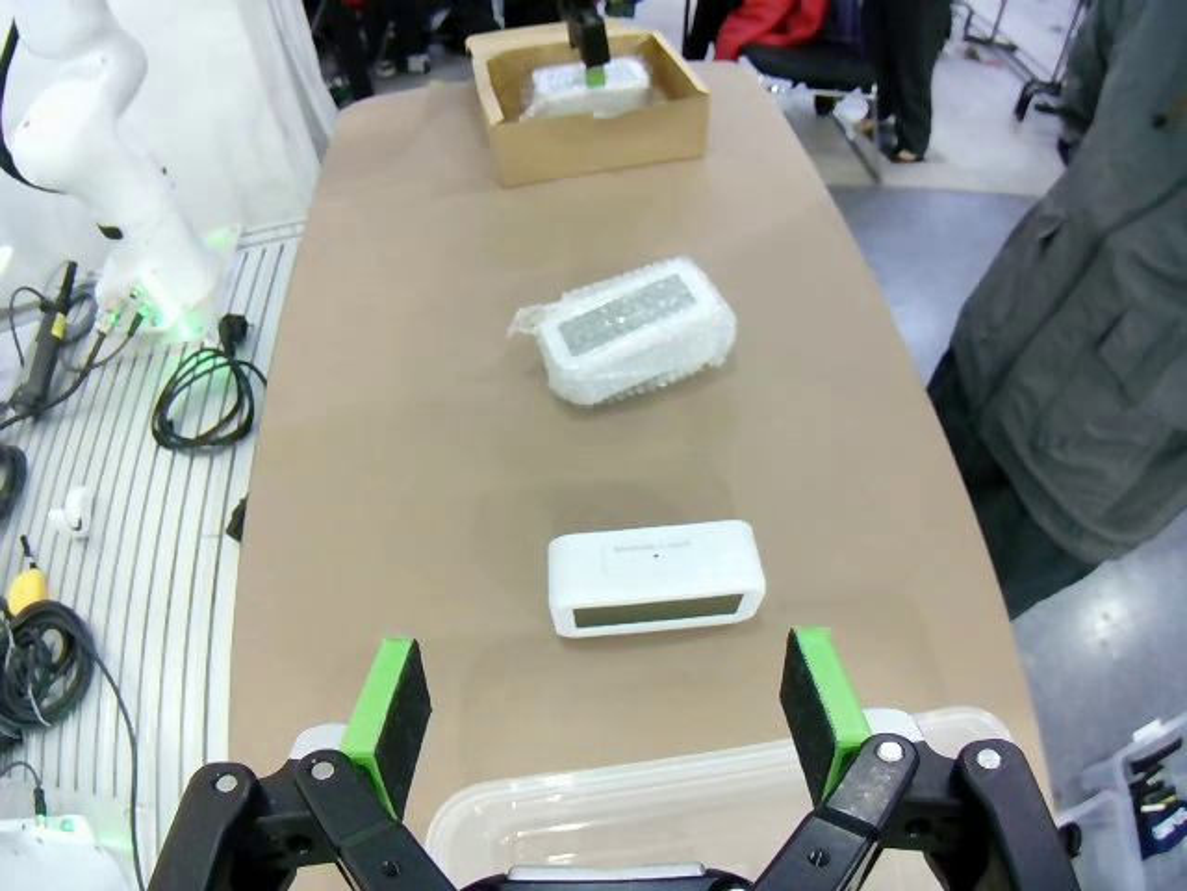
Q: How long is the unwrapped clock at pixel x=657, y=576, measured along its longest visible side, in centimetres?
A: The length of the unwrapped clock at pixel x=657, y=576 is about 13.1 cm.
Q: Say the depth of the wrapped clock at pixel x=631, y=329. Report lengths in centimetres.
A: The wrapped clock at pixel x=631, y=329 is at a depth of 51.8 cm.
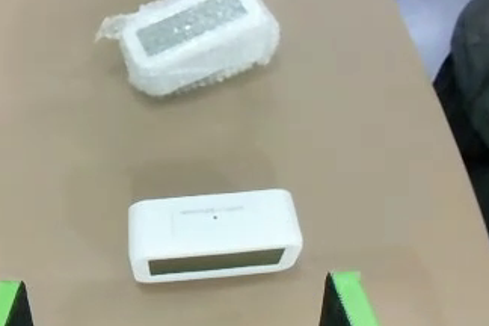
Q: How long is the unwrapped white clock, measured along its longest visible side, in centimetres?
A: The length of the unwrapped white clock is about 13.1 cm.
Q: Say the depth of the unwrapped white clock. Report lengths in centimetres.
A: The unwrapped white clock is at a depth of 41.1 cm.
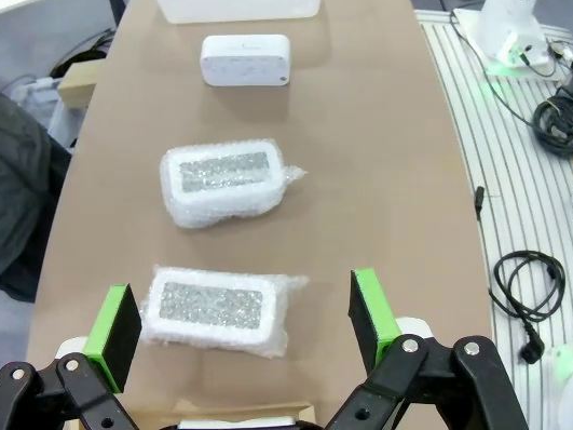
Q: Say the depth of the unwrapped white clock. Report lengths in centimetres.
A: The unwrapped white clock is at a depth of 56.4 cm.
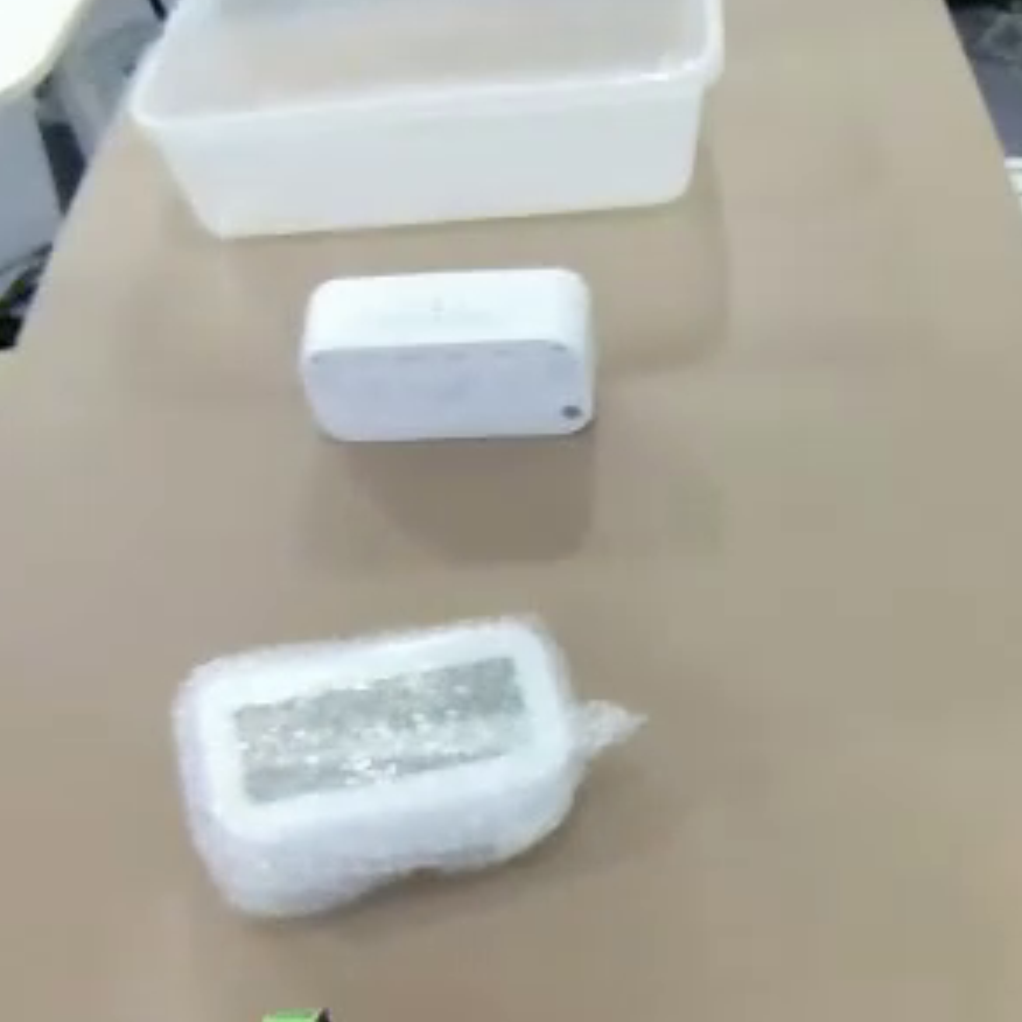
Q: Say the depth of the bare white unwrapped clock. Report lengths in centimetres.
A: The bare white unwrapped clock is at a depth of 56.1 cm.
